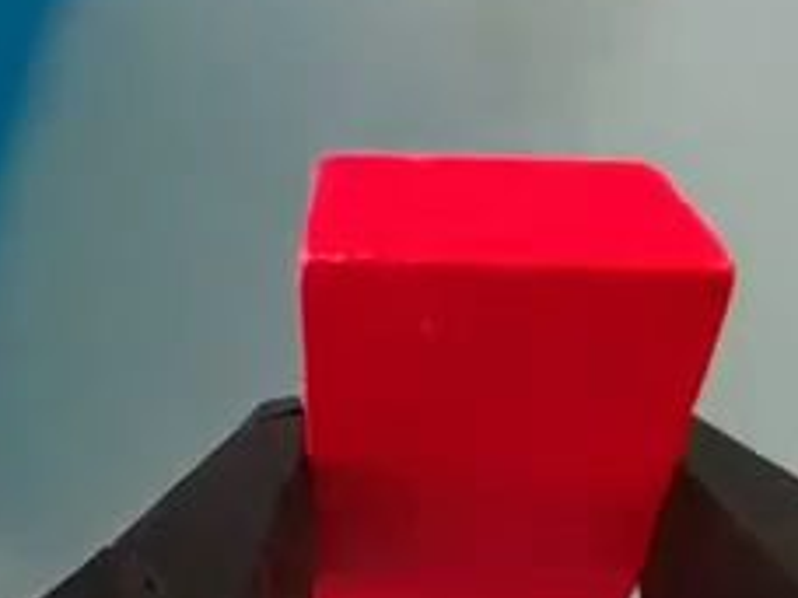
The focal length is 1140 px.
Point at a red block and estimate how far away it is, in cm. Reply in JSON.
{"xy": [509, 330], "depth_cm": 8.2}
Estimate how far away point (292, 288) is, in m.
0.227
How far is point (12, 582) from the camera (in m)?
0.237
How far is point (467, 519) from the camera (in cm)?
9.4
